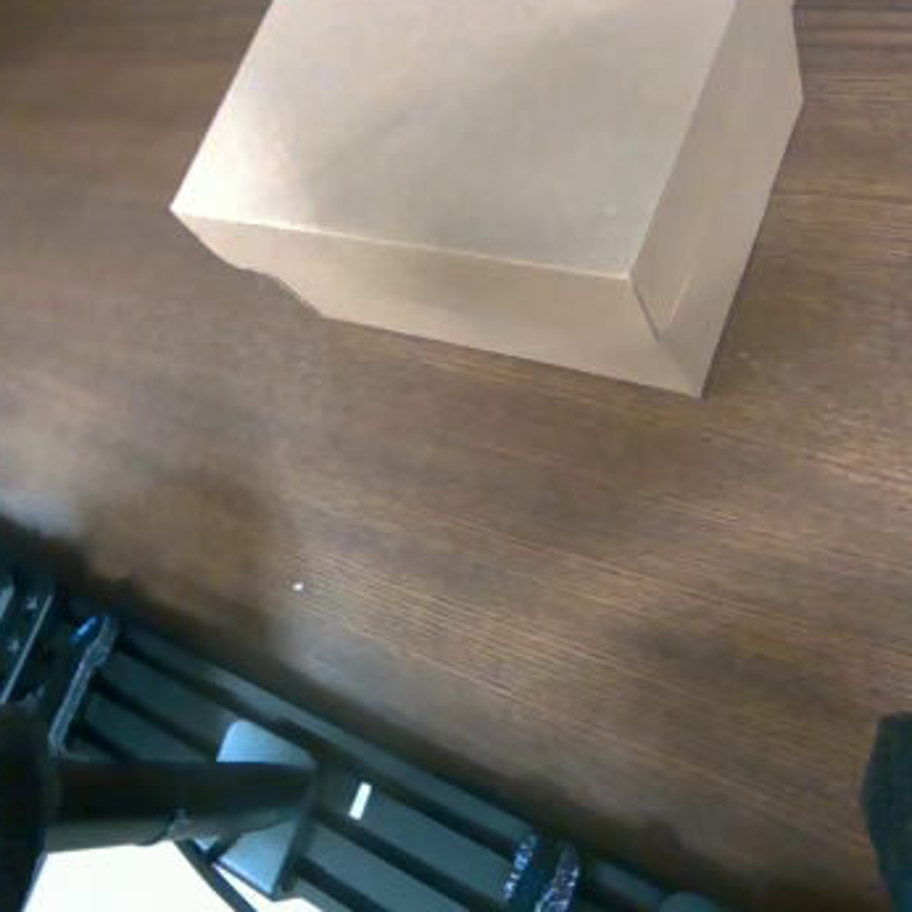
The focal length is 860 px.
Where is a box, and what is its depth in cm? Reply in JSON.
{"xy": [502, 133], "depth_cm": 27.0}
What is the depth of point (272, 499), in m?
0.395
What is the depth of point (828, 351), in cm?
30.6
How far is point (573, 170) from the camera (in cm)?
25.4
